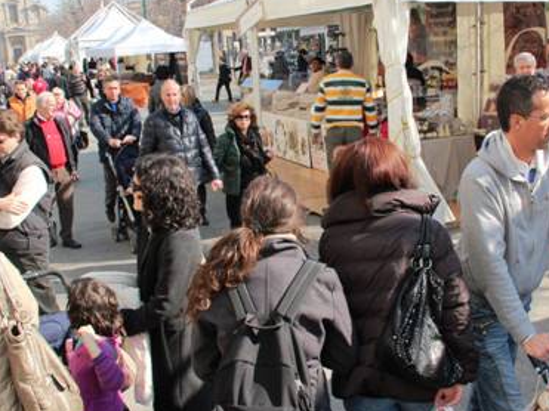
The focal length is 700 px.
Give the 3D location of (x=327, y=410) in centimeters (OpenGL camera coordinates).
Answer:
(18, -67, -231)

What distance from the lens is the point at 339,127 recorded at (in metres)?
7.97

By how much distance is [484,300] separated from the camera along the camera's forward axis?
2631 mm

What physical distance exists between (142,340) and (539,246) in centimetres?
168

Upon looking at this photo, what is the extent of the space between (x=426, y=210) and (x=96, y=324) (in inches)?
59.9

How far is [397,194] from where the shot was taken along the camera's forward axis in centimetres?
226

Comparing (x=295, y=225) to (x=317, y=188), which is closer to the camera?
(x=295, y=225)

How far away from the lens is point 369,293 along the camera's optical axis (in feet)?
7.46

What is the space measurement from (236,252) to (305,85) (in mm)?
10220

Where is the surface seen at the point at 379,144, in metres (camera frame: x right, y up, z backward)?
(0.36, 0.21, -2.36)

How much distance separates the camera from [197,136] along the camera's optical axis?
6.70m

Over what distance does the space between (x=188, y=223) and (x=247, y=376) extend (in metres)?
0.92

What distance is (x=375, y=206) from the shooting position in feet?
7.39

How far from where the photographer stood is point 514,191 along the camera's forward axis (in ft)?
8.35

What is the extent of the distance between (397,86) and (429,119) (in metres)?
1.89

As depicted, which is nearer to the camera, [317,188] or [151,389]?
[151,389]

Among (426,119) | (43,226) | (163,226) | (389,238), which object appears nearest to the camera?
(389,238)

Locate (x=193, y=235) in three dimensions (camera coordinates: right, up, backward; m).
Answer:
(-0.33, -0.12, -2.82)

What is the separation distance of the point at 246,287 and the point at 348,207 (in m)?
0.44

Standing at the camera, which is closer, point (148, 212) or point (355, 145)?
point (355, 145)

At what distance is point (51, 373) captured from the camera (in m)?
2.47

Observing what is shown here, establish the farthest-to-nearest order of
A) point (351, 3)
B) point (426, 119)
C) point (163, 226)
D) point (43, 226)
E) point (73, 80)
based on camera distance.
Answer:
point (73, 80)
point (426, 119)
point (351, 3)
point (43, 226)
point (163, 226)

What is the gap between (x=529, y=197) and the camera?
257 centimetres
